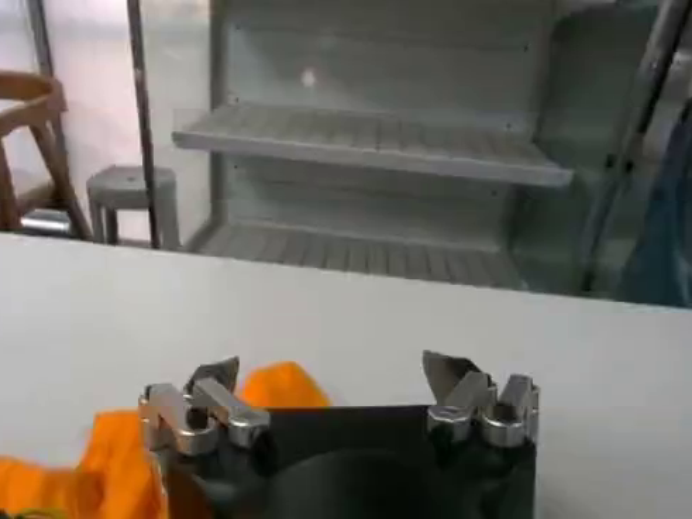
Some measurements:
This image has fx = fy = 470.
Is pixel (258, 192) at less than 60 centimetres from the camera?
No.
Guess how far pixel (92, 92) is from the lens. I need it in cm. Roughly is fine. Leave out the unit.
163
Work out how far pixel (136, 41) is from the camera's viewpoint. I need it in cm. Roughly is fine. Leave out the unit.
88
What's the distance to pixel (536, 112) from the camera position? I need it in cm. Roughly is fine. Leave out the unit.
132
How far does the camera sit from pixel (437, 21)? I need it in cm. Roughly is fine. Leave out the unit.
124
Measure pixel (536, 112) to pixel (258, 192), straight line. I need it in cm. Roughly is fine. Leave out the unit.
84
